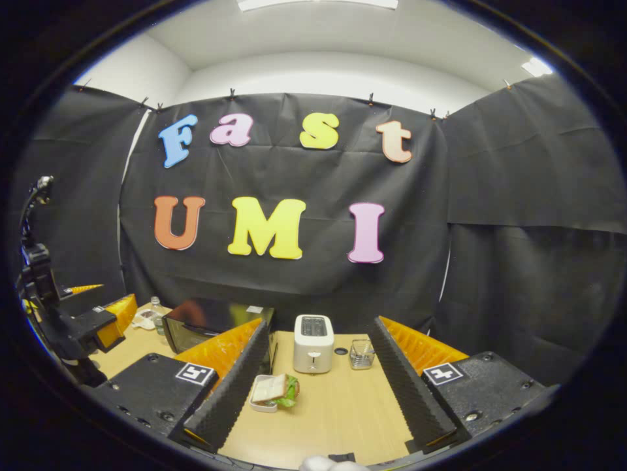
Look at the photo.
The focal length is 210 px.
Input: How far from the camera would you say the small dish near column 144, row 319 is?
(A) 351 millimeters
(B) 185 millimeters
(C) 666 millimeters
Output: C
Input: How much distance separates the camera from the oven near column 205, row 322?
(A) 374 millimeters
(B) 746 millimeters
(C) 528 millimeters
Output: C
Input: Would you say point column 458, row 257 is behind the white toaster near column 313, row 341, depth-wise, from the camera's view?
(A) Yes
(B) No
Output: A
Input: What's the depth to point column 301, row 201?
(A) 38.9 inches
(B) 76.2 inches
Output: A
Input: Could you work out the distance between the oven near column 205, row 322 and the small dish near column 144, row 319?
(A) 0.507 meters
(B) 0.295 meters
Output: A
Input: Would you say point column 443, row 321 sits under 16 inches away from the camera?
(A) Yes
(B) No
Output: B
